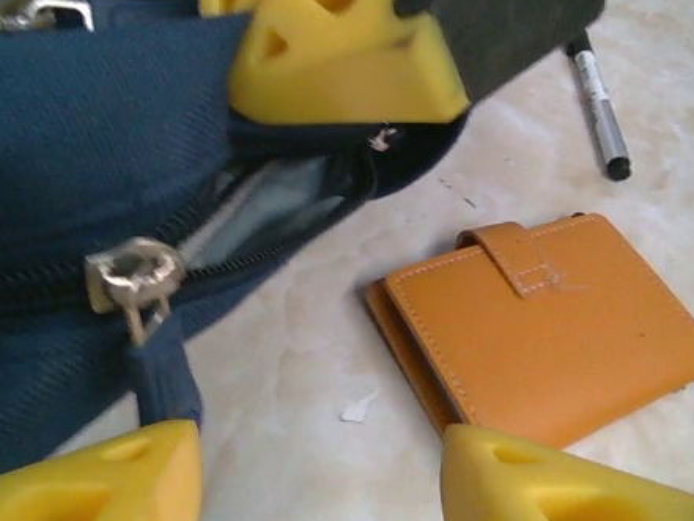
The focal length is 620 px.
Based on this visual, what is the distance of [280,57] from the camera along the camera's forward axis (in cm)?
9.1

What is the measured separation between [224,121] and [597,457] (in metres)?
0.178

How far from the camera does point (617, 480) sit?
7.6 centimetres

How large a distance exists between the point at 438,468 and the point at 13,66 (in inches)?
6.62

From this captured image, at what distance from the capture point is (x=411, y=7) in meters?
0.078

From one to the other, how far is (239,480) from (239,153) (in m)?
0.113

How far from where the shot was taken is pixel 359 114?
0.098m

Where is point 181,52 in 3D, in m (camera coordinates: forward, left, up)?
(0.086, 0.024, 0.030)

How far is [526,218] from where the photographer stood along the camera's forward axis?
0.908 feet

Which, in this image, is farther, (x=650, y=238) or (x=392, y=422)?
(x=650, y=238)

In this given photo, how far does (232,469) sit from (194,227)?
10.6 cm

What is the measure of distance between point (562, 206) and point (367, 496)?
16.5 cm

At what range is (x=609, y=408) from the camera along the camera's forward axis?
20.8 centimetres

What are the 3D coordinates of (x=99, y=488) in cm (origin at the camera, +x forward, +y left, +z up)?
(7.2, 2.9, -2.7)

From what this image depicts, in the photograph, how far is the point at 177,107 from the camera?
0.286 ft

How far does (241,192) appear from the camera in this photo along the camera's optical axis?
11.2cm

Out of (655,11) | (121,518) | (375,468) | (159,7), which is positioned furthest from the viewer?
(655,11)

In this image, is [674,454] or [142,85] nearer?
[142,85]

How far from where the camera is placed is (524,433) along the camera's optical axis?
0.637 ft

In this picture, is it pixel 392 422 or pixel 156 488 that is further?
pixel 392 422

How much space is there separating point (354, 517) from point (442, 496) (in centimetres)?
9.5

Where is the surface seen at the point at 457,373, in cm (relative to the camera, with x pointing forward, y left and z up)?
(19.8, -3.4, -3.5)

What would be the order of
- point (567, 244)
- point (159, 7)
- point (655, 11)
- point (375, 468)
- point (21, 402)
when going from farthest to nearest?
point (655, 11) → point (567, 244) → point (375, 468) → point (159, 7) → point (21, 402)
